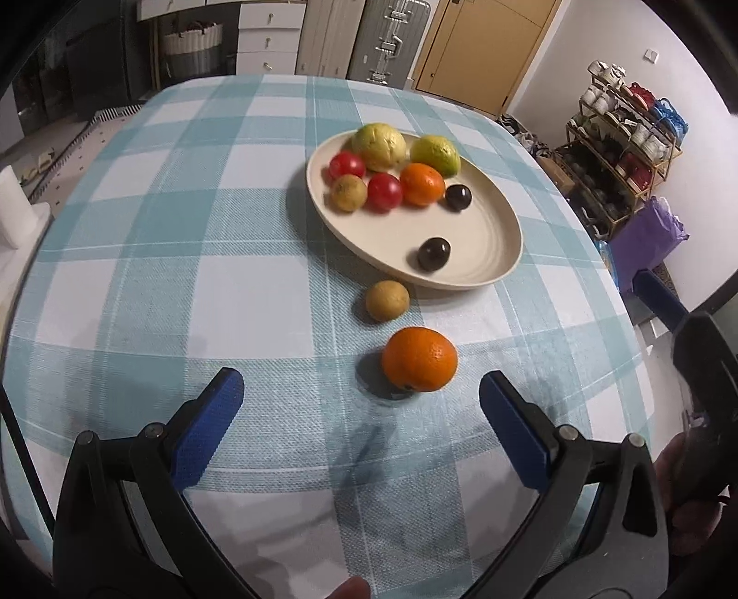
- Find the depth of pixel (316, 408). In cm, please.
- 15.2 centimetres
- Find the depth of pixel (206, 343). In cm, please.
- 15.4 centimetres
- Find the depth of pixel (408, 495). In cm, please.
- 13.3 centimetres
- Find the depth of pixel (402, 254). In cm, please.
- 22.2 centimetres
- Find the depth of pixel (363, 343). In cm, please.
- 18.0 centimetres
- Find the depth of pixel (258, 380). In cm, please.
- 15.2 centimetres
